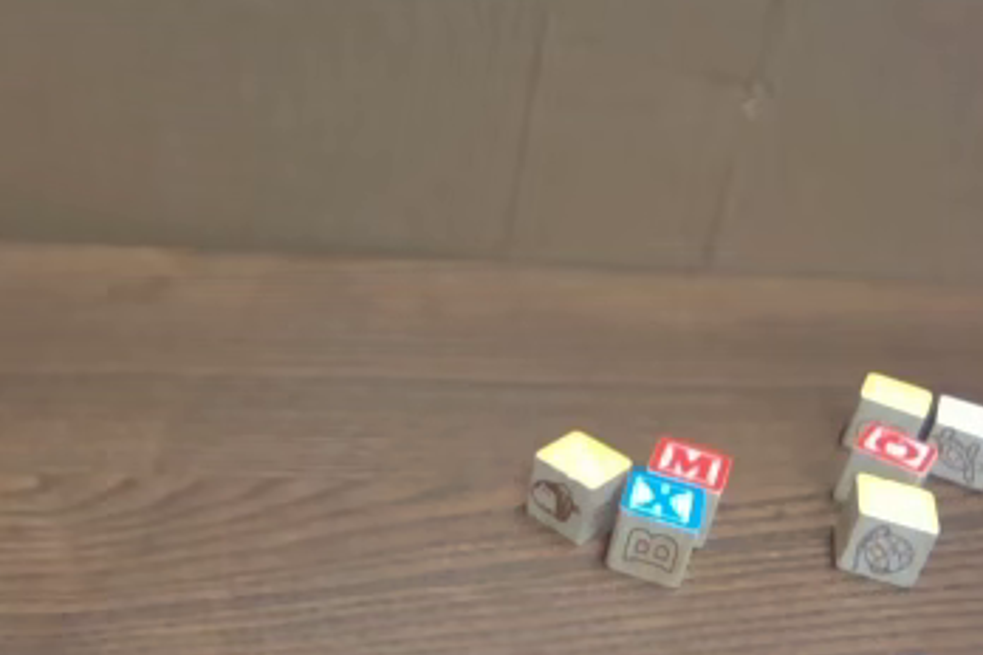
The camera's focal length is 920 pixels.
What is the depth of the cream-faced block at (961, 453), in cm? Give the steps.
True size ≈ 4.0 cm
Opposite edges: (952, 482), (978, 404)
Size in pixels = √((978 − 952)² + (482 − 404)²) = 82 px
Distance from the camera = focal length × true size / size in pixels = 920 × 4.0 / 82 = 44.9 cm
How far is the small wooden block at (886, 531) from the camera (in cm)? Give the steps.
True size ≈ 4.0 cm
Opposite edges: (874, 576), (901, 484)
Size in pixels = √((901 − 874)² + (576 − 484)²) = 96 px
Distance from the camera = focal length × true size / size in pixels = 920 × 4.0 / 96 = 38.3 cm
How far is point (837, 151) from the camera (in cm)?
61.8
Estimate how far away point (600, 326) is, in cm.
55.9
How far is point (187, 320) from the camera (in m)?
0.523
